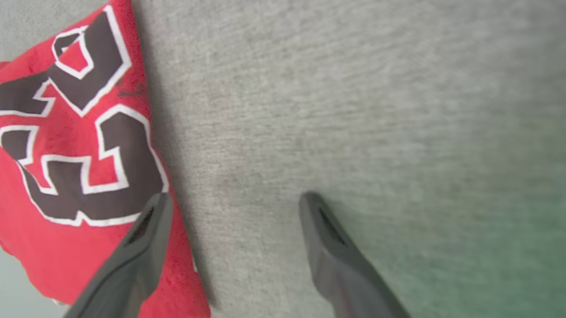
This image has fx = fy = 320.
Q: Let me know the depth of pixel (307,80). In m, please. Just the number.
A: 0.09
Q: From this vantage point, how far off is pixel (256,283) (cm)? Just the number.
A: 12
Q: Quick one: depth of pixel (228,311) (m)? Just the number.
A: 0.13
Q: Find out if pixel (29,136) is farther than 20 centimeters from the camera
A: no
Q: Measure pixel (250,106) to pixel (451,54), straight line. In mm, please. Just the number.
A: 54
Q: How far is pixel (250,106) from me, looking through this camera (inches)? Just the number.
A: 4
